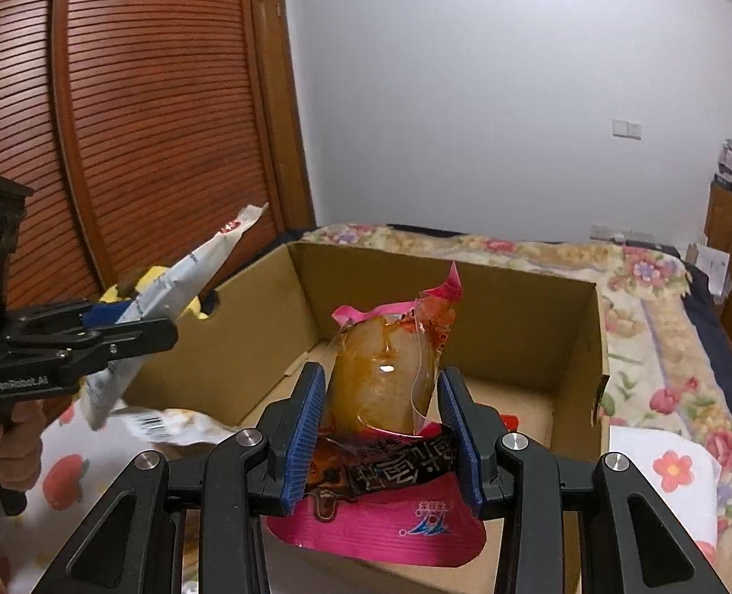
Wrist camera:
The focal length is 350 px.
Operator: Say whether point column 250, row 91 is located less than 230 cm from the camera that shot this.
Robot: Yes
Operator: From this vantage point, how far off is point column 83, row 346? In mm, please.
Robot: About 125 mm from the camera.
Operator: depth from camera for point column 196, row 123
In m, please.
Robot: Somewhere near 0.844 m.
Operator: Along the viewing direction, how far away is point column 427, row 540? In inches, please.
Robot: That's 3.3 in.
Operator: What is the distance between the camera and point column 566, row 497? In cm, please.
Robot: Estimated at 5.9 cm.
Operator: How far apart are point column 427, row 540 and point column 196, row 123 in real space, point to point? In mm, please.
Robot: Roughly 1082 mm in a straight line.
